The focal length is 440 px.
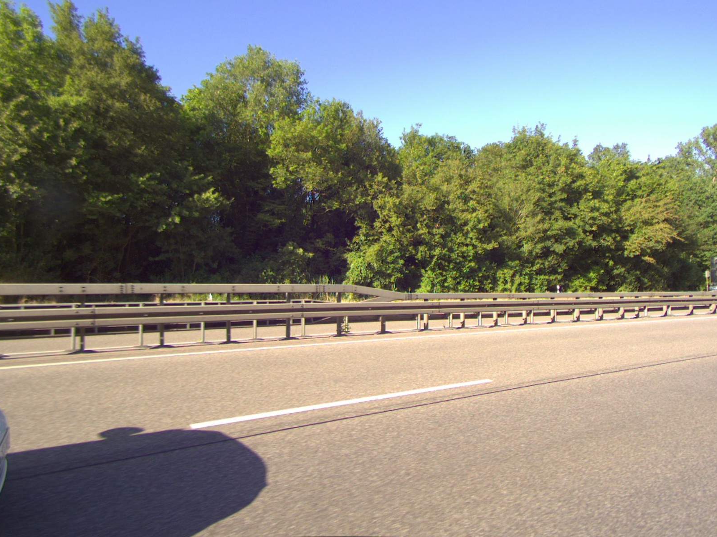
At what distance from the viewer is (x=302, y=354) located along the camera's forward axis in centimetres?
766

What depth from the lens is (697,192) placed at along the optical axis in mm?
71126

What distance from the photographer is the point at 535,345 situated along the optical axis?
9.09m

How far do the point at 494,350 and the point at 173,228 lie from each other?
20.0 m

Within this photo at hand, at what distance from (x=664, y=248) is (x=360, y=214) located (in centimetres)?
3176

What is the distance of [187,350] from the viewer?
764cm

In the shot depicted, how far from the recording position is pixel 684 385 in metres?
6.18

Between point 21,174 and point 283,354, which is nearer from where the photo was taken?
point 283,354

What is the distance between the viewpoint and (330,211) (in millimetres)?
33620

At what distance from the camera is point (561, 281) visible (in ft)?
137

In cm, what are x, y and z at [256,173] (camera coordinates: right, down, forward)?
(-812, -721, 3479)

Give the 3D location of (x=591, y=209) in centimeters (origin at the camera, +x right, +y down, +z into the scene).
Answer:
(2048, -504, 3955)

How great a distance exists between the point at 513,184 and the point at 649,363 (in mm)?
34814

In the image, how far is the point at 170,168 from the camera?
1014 inches

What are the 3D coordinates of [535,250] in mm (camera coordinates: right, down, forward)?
(16380, -1583, 41515)

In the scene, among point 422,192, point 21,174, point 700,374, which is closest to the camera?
point 700,374

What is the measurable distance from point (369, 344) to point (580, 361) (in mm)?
3724

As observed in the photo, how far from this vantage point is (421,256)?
37.8 meters

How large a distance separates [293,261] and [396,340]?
64.9ft

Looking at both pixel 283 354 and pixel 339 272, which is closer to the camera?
pixel 283 354

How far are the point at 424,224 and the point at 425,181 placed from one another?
534 cm

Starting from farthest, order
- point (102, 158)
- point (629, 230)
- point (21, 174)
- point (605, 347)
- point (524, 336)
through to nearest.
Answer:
point (629, 230)
point (102, 158)
point (21, 174)
point (524, 336)
point (605, 347)

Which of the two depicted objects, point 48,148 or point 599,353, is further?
point 48,148
